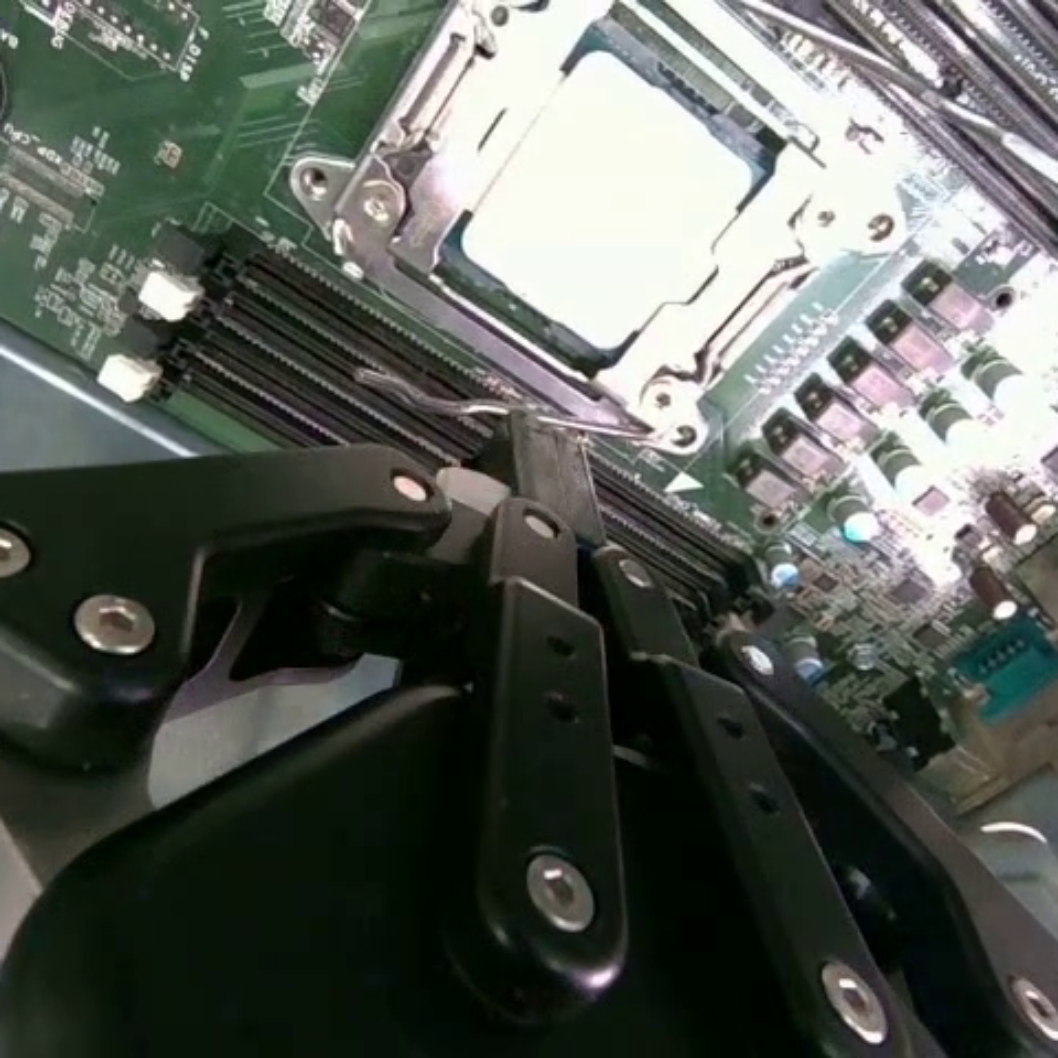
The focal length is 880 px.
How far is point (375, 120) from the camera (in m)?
0.16
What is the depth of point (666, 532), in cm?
20.7
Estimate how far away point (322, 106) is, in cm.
16.1
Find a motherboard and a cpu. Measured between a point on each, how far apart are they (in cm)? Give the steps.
Motherboard: at (54, 199), depth ≈ 17.2 cm
Cpu: at (613, 186), depth ≈ 15.9 cm
Difference across the image ≈ 10.9 cm
Depth difference = 17.2 - 15.9 = 1.3 cm
Total distance = sqrt(difference across the image^2 + depth difference^2) = sqrt(10.9^2 + 1.3^2) = 11.0 cm
